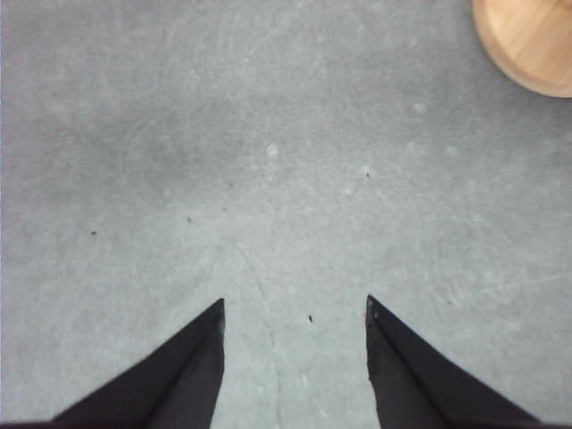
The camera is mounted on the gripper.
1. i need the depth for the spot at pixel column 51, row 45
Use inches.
About 12.6 in.
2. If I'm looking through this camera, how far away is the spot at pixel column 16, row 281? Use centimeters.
About 31.3 cm.
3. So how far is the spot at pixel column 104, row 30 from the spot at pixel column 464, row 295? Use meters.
About 0.358 m.
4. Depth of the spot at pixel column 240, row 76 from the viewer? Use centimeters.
About 32.9 cm.
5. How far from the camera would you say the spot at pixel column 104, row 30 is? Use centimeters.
About 32.3 cm.
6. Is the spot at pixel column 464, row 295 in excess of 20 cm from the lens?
Yes.
